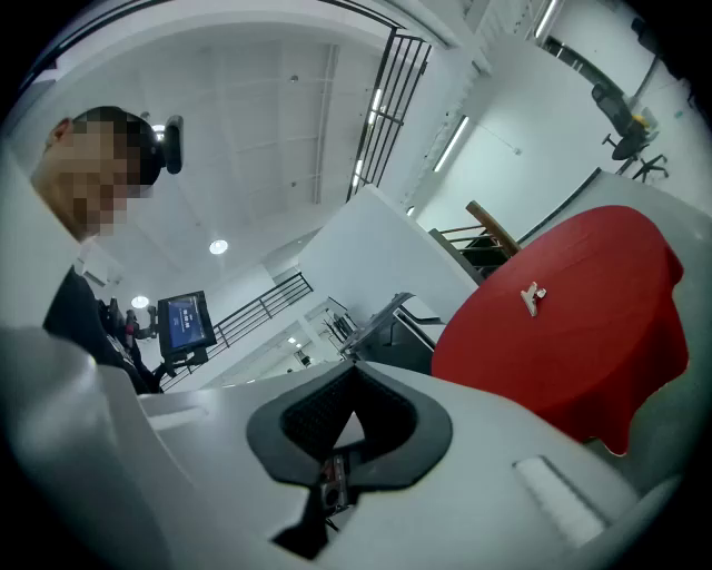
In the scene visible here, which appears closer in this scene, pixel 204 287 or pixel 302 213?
pixel 204 287

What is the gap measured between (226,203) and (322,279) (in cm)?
365.4

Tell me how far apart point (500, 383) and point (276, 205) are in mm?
6557

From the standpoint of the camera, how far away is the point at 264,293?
193.50 inches

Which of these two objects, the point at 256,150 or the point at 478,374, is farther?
the point at 256,150

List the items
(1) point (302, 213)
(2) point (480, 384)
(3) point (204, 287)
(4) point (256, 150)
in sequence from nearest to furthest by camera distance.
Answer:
(2) point (480, 384), (4) point (256, 150), (3) point (204, 287), (1) point (302, 213)

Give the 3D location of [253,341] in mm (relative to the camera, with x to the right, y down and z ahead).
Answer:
(-2945, 1701, 4174)

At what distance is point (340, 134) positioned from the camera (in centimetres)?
438.3

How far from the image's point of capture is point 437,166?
263.3 cm

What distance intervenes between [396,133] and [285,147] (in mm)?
3372

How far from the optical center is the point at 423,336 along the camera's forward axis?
117.1 cm

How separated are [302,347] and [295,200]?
5329mm

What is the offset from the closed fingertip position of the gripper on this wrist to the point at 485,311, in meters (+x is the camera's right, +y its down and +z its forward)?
(0.624, 0.092, 0.585)

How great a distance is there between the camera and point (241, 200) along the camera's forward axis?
4182mm

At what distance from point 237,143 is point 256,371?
263.21 inches

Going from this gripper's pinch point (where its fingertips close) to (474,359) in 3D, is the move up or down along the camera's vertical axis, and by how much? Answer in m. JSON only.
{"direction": "down", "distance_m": 0.227}

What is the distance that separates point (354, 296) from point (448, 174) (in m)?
3.227

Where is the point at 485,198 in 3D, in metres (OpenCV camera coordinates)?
(2.555, -1.642, 2.687)

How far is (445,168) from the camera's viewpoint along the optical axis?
2.950 m

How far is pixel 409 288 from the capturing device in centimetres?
177.9

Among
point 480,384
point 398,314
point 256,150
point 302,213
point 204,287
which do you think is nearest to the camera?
point 480,384

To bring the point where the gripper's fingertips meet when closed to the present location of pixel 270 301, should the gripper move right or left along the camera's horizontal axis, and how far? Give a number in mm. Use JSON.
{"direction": "left", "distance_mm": 2676}

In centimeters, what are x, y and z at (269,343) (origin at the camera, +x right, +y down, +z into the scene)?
(-257.7, 183.8, 447.2)

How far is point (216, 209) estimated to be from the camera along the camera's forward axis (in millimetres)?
3747

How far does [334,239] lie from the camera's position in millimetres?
2520

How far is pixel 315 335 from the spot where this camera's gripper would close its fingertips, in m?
4.900
